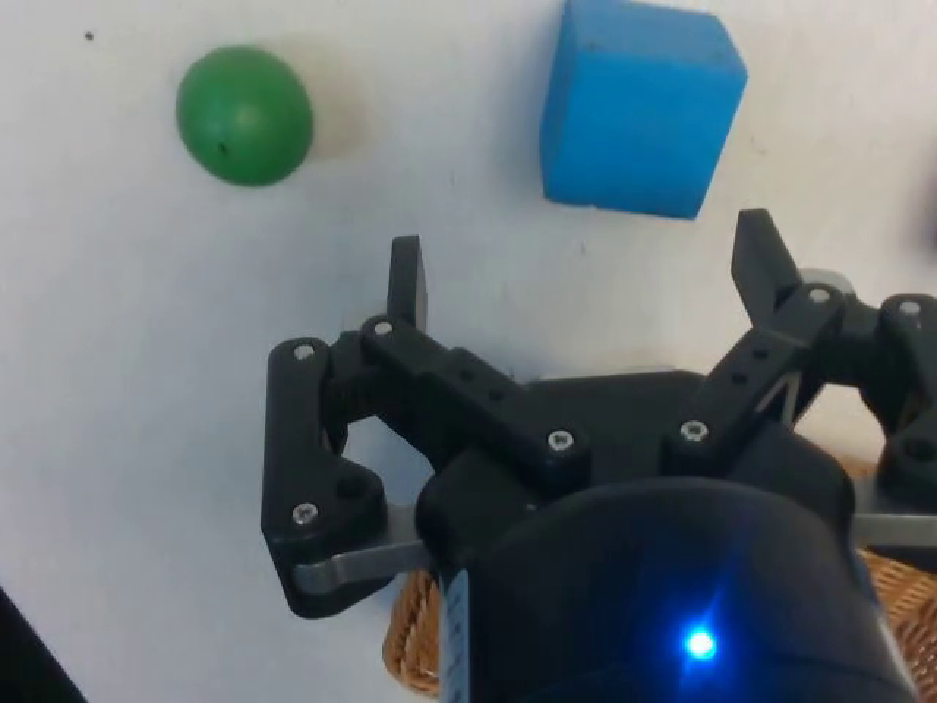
Which should a helper touch first if told to work through the objects from right to left in this photo, the blue cube at (639, 106) or the green ball?
The blue cube
If the camera rolled a full turn around its lens axis, which side of the image would the green ball be on, left or right?
Left
To back away from the blue cube at (639, 106), should the gripper move toward the right or left side of the image?
Left
